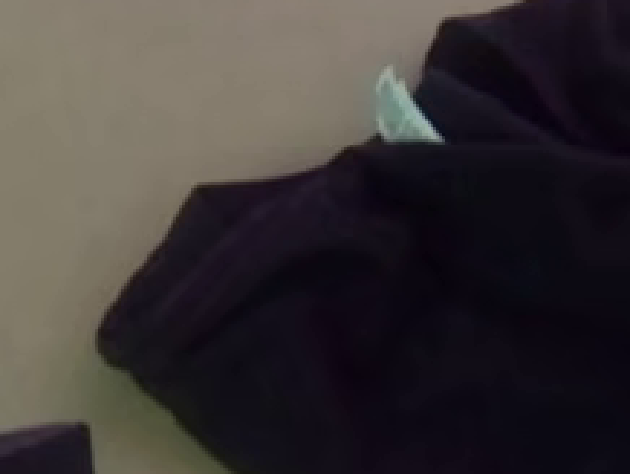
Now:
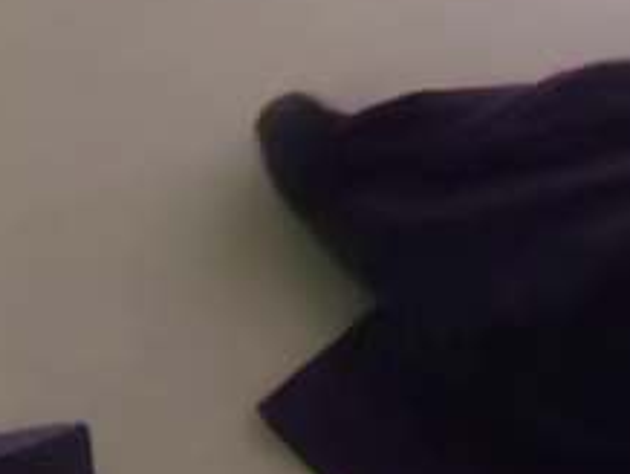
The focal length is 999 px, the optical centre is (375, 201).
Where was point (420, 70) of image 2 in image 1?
out of view
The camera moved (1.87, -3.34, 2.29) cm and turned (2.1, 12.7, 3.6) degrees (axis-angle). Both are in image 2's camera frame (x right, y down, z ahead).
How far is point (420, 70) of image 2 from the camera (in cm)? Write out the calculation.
Match in image 1: out of view, so can't triangulate
Depth ≈ 40.4 cm
